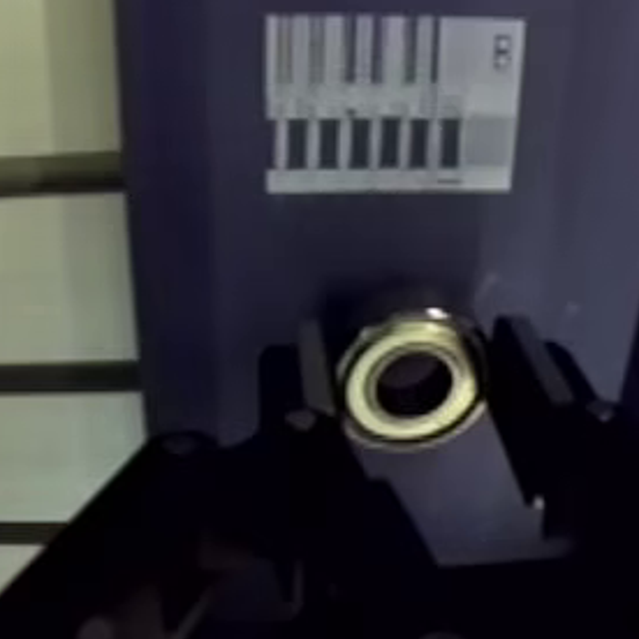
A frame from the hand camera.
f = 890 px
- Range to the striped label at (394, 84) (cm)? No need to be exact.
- 17 cm
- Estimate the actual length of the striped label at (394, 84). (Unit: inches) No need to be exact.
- 2 in
